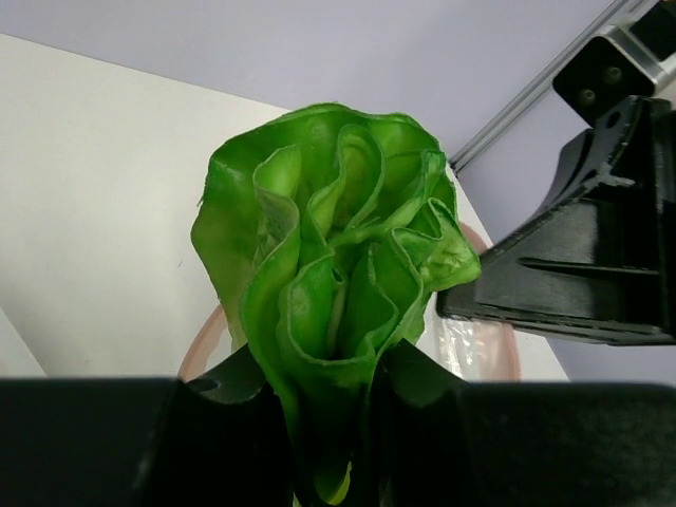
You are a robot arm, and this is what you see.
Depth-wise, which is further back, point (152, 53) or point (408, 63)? Point (408, 63).
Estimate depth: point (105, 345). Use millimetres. It's 349mm away.
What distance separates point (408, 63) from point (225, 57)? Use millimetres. ~305mm
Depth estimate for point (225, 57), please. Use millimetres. The depth is 577mm.
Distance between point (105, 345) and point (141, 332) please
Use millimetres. That's roughly 31mm.
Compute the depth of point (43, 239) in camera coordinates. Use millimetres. I'd say 368mm.
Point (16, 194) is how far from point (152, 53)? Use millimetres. Somewhere around 271mm.
